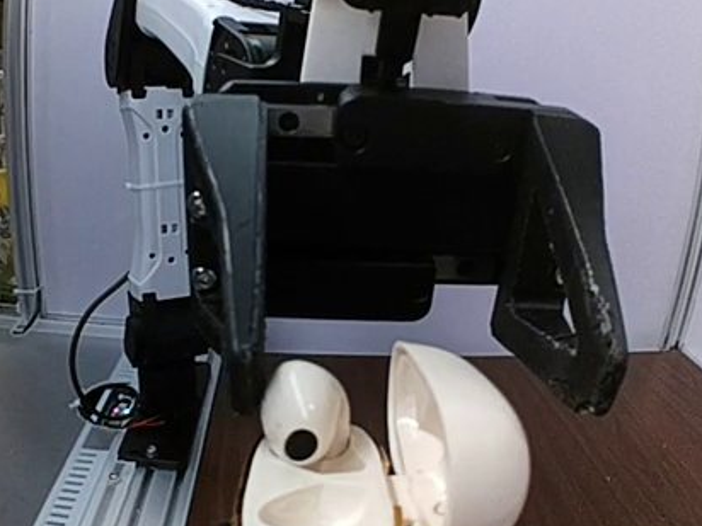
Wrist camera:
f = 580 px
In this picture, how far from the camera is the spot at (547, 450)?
58.0 centimetres
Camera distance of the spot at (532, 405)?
66.5 centimetres
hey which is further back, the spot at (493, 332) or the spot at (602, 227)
the spot at (493, 332)
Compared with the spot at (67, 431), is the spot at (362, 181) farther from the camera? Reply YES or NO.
NO
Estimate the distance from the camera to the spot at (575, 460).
56.3 centimetres
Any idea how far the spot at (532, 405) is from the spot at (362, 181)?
58.1 centimetres
